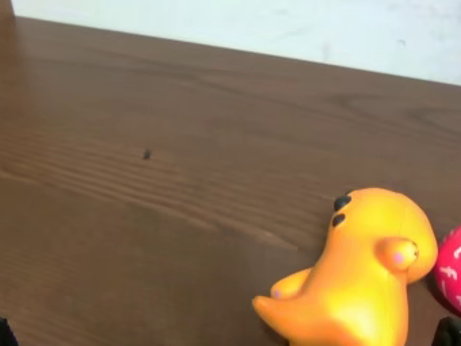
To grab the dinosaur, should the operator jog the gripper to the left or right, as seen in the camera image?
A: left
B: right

B

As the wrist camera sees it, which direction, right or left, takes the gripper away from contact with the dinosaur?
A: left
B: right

A

